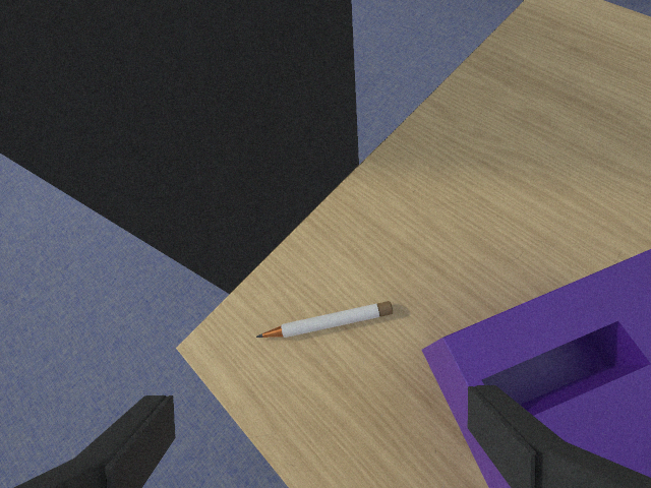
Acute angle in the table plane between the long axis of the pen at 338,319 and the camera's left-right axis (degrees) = 11
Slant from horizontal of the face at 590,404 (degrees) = 0
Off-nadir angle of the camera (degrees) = 23
